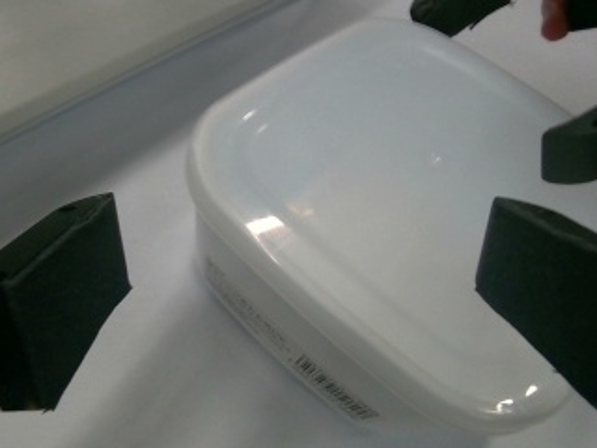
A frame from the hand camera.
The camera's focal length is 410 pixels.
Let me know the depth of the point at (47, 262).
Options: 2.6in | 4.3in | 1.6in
2.6in
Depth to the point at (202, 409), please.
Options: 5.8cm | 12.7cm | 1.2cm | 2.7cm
12.7cm
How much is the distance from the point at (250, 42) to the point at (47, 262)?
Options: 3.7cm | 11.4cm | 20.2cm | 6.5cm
20.2cm
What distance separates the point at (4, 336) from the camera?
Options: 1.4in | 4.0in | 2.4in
2.4in
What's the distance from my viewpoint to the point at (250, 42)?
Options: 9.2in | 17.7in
9.2in
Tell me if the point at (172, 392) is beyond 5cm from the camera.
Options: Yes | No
Yes
